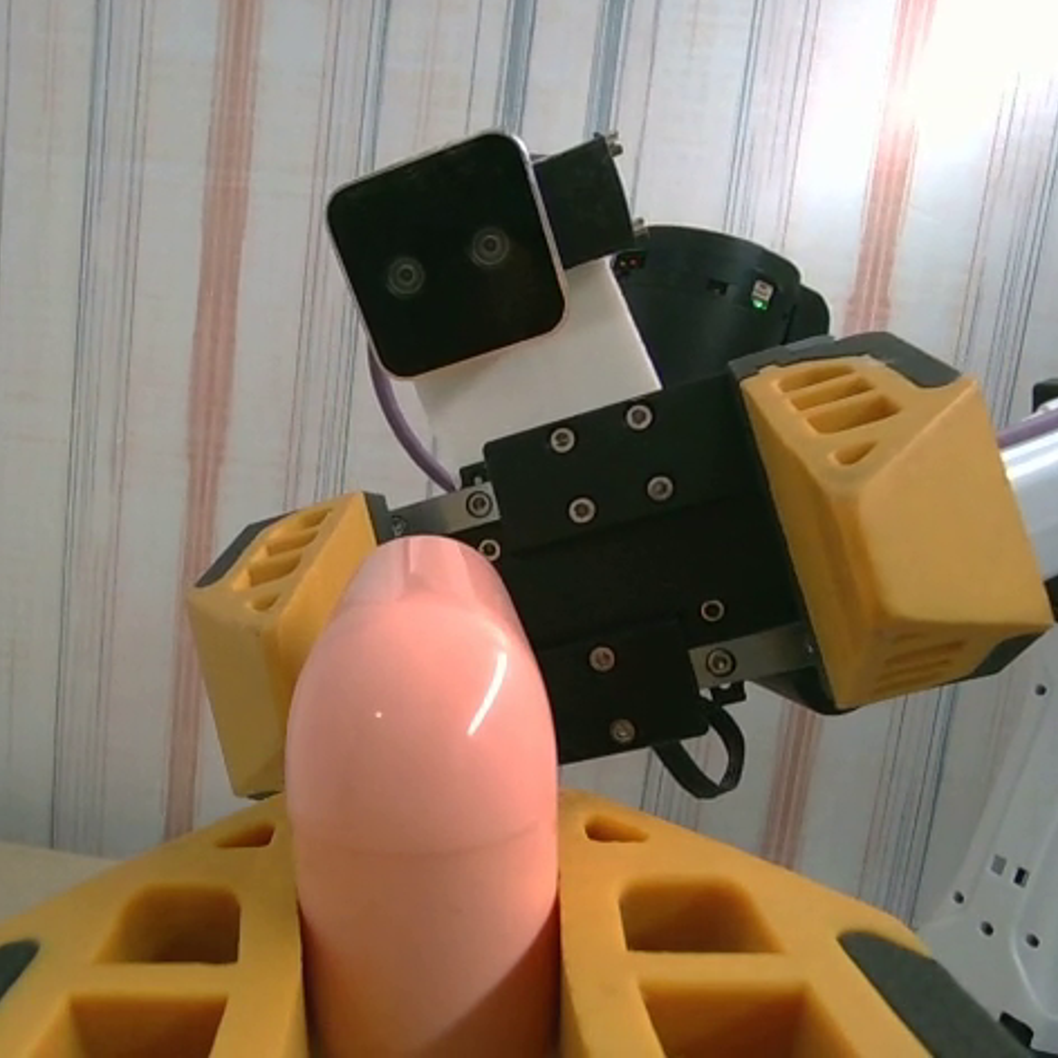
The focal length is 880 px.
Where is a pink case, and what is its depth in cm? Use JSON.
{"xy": [422, 731], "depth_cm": 6.3}
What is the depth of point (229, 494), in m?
0.75
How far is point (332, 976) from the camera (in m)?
0.06
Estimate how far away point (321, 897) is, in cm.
6.4
